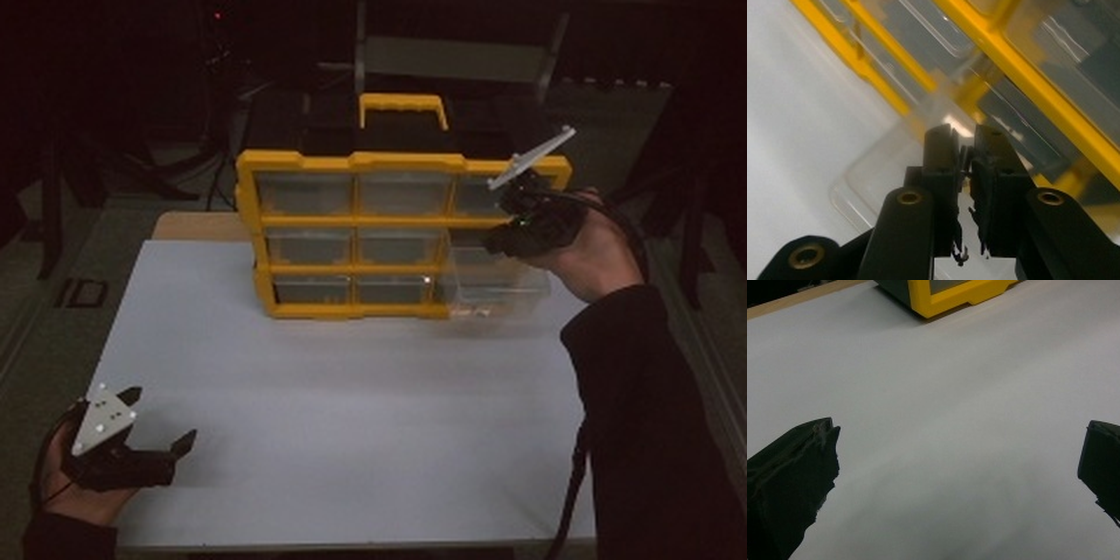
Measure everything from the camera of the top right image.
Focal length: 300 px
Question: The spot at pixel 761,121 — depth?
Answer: About 0.334 metres from the camera.

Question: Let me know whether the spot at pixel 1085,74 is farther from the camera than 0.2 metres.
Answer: no

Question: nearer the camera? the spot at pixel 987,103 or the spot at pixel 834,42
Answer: Pretty sure it's the spot at pixel 987,103.

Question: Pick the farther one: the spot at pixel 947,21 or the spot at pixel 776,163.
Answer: The spot at pixel 776,163 is further away.

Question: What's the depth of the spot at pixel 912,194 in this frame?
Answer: 0.075 metres, roughly.

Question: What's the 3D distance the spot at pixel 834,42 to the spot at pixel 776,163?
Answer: roughly 0.151 metres

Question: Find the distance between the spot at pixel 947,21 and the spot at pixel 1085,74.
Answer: Approximately 0.077 metres.

